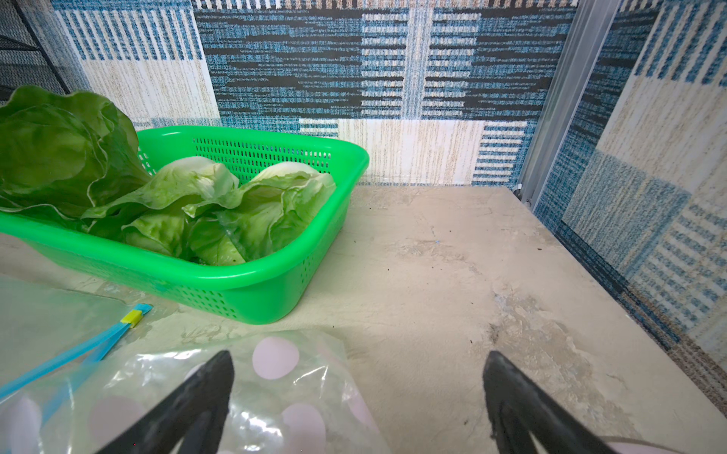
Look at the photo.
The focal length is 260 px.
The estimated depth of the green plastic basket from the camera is 20.2 centimetres.
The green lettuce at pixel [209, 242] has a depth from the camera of 24.2 centimetres.
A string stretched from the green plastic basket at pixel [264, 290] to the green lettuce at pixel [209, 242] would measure 8.5 centimetres.
